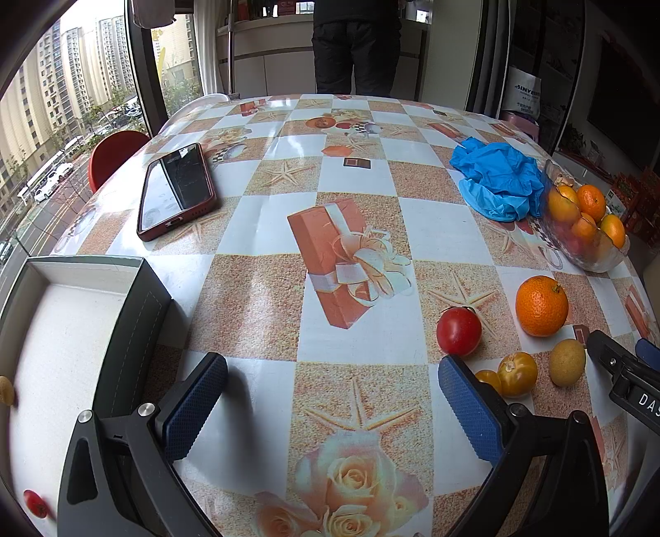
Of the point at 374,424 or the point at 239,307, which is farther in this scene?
the point at 239,307

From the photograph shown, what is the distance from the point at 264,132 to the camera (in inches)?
10.97

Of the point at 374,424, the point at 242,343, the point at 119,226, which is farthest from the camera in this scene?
the point at 119,226

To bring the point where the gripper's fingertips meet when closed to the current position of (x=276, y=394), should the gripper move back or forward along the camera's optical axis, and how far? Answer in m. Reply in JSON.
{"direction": "back", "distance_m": 0.026}

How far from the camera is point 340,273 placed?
14.4 cm

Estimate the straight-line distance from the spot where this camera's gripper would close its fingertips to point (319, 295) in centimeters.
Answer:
2.9

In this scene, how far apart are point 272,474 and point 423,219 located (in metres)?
0.181

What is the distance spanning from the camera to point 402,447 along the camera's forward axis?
0.295 ft

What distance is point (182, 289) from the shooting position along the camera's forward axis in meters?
0.136

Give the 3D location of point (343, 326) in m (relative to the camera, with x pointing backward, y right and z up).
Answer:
(-0.125, 0.005, -0.022)

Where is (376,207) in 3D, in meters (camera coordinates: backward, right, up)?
(-0.181, 0.032, 0.056)

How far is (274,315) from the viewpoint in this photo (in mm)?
128

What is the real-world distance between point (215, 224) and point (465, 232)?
7.31 inches

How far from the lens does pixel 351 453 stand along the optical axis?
0.089 meters

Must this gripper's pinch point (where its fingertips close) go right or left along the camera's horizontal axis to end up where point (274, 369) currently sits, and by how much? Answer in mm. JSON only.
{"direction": "left", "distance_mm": 27}

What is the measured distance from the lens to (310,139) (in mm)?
259

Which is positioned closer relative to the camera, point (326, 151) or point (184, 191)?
point (184, 191)

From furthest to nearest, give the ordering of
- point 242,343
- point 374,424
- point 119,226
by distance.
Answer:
point 119,226, point 242,343, point 374,424

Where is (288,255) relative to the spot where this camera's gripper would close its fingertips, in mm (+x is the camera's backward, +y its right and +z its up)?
(-21, -26, 51)

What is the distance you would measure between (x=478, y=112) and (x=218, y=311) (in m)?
1.614

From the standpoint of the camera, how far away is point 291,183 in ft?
0.655

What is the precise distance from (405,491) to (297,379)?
72mm

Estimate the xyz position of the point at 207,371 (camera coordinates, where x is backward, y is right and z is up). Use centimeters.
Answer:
(-8.8, -5.0, -3.5)

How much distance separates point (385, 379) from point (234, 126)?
381 millimetres

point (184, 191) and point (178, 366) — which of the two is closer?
point (178, 366)

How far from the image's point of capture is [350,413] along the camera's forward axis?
0.327 feet

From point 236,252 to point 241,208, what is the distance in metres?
0.046
